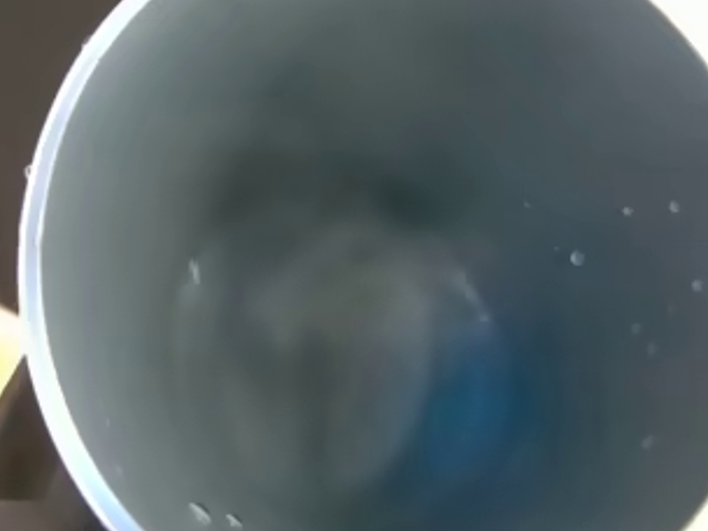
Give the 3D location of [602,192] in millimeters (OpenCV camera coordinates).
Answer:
(32, -9, 99)

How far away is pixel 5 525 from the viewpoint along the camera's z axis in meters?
0.074

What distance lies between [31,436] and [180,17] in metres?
0.051

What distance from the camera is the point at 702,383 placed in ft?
0.265

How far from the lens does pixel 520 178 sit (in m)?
0.112

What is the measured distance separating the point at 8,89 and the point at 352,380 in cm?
24.1

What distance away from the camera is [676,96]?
8.2cm

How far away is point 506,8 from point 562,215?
0.033 meters

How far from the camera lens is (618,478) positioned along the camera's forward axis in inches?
3.45

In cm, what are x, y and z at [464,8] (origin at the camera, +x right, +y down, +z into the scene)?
(1.3, -3.0, 9.1)

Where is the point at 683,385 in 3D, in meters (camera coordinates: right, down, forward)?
(0.036, 0.013, 0.084)

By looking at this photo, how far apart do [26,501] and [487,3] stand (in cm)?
7.5

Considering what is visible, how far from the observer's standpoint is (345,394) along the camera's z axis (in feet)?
0.457

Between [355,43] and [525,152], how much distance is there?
0.028 metres

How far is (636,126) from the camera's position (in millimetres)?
89

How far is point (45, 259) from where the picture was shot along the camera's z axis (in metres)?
0.068

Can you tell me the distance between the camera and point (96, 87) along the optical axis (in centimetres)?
7.3
